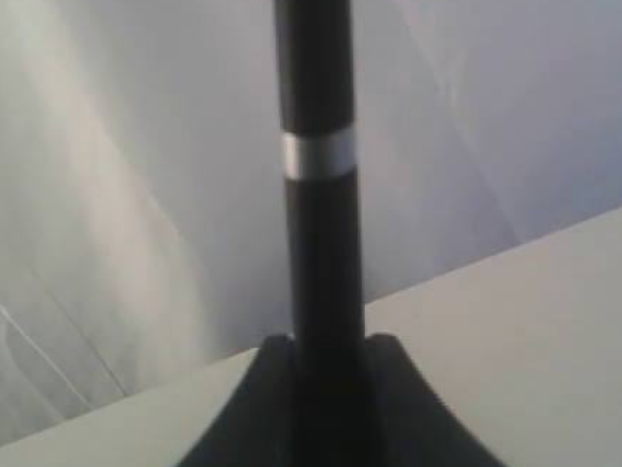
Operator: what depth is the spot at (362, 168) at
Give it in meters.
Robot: Around 0.567 m
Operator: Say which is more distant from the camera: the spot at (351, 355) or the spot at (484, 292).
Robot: The spot at (484, 292)
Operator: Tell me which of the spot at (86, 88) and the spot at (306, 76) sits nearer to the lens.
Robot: The spot at (306, 76)
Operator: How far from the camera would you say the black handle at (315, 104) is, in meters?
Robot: Around 0.087 m
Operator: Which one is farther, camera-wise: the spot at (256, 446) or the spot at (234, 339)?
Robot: The spot at (234, 339)
